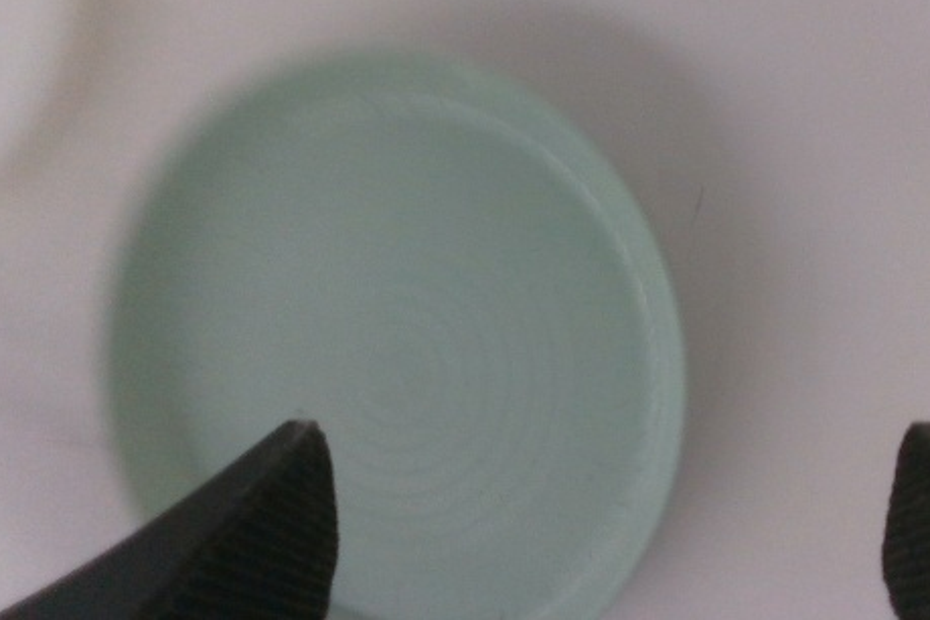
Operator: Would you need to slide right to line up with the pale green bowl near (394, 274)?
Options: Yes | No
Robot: No
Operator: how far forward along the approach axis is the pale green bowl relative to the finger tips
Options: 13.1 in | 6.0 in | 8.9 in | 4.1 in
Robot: 6.0 in
